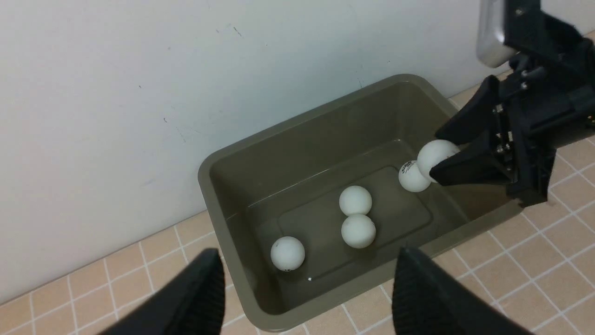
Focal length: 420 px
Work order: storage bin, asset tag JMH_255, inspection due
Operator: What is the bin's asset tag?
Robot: The bin's asset tag is JMH_255.
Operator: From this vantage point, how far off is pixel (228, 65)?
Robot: roughly 41.7 centimeters
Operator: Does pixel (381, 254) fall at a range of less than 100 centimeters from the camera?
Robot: yes
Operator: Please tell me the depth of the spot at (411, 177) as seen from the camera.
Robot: roughly 52.2 centimeters
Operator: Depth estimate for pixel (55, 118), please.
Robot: roughly 37.8 centimeters
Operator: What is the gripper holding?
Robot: The black gripper appears to be holding a white ball.
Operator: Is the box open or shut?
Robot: The box is open at the top.
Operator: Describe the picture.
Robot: A black gripper reaches in from the right with a white ball over an open dark box containing more white balls, set on a tiled surface by a plain pale wall.
